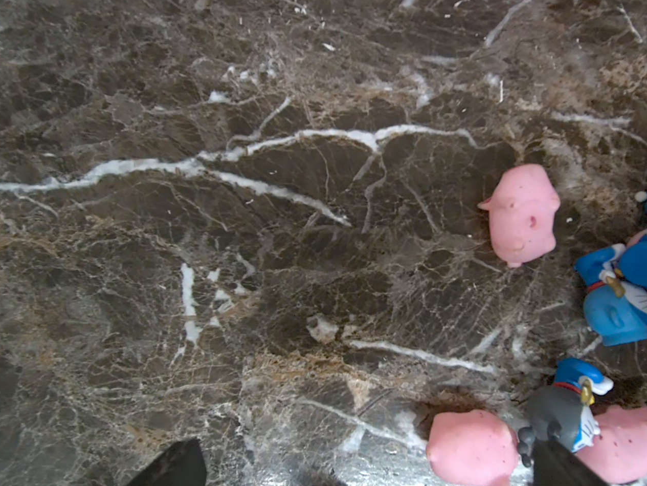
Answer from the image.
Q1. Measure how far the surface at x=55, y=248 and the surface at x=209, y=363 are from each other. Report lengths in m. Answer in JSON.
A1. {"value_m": 0.10}

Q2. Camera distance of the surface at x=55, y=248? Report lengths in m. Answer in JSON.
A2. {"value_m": 0.20}

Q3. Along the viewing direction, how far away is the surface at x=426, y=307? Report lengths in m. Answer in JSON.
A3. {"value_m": 0.18}

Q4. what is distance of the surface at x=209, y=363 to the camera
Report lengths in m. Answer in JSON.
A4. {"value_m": 0.19}

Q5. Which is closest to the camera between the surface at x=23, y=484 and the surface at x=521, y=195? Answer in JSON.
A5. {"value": "surface at x=521, y=195"}

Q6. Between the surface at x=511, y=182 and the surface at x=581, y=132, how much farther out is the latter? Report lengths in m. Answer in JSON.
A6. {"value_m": 0.03}

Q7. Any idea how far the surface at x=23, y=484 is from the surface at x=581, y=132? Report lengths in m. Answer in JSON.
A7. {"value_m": 0.35}

